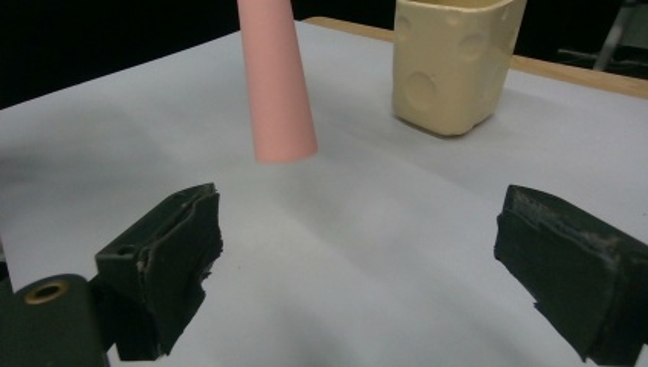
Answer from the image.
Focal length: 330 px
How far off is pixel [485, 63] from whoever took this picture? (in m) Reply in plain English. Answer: From the lens, pixel [485, 63] is about 0.26 m away.
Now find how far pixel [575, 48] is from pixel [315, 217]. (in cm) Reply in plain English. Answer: From pixel [315, 217] to pixel [575, 48] it is 189 cm.
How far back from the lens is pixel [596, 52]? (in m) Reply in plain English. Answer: Looking through the camera, pixel [596, 52] is about 1.53 m away.
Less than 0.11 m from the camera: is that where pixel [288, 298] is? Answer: No
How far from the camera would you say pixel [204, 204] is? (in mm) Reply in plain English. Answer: The z-distance from the camera to pixel [204, 204] is 83 mm.
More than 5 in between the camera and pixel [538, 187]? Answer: Yes
